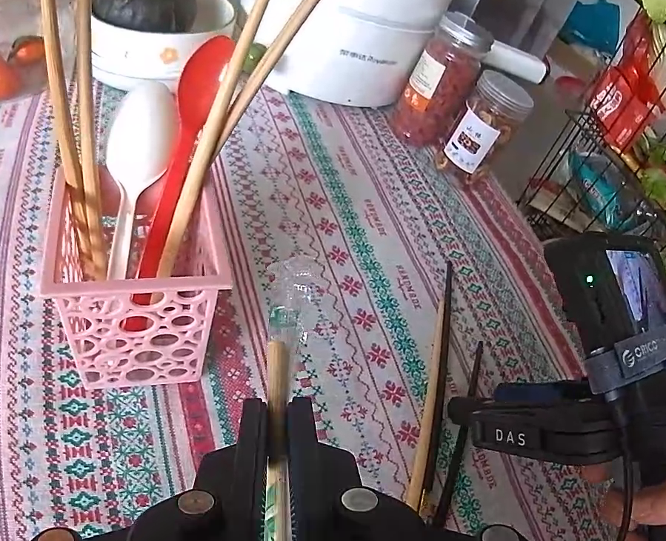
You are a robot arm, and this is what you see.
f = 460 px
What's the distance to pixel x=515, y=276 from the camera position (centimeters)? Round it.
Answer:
41 centimeters
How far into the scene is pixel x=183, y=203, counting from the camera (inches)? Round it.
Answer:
8 inches
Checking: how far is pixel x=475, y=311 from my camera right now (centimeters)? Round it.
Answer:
36 centimeters
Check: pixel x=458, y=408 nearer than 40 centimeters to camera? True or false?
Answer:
True
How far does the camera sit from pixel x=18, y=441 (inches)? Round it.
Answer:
7 inches
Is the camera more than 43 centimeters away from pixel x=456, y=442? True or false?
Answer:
False
